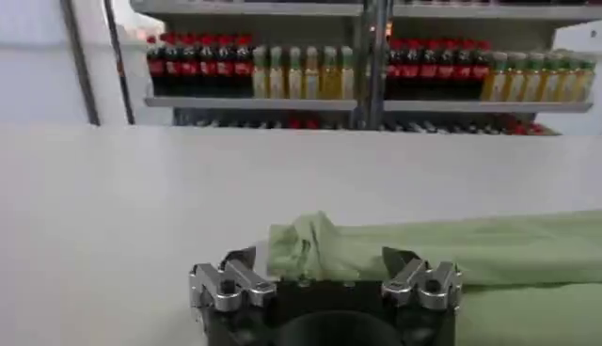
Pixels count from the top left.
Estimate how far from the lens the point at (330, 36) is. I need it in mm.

Roughly 1465 millimeters.

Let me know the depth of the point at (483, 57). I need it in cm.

The camera is 124.7 centimeters from the point at (483, 57).

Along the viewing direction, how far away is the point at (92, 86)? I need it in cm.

That's 188.0 centimeters.

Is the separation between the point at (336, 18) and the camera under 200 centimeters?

yes

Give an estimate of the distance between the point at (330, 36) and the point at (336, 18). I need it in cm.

They're about 8.0 centimeters apart.

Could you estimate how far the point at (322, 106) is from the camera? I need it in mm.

Approximately 1292 millimeters.

